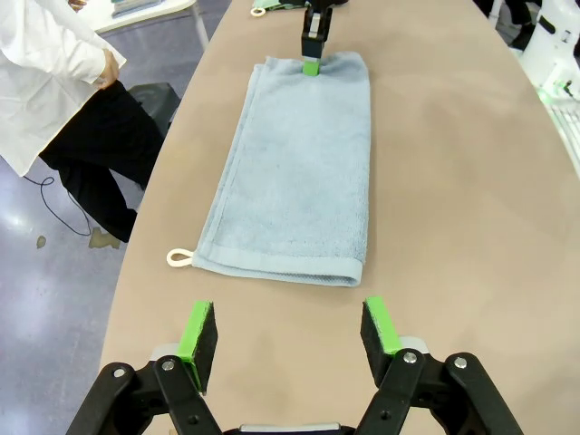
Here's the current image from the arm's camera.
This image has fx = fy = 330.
Prompt: How far is the stool at column 158, row 99 from the towel at column 288, row 217?
Response: about 1120 mm

Prompt: Can the hand, opened 100 mm, get around the towel at column 288, row 217? Yes or no?
Response: no

Prompt: What's the distance from my viewpoint to the stool at column 158, row 99?
Response: about 1198 mm

Prompt: Where along the depth axis is the towel at column 288, row 217, counting from the camera?
Response: about 347 mm

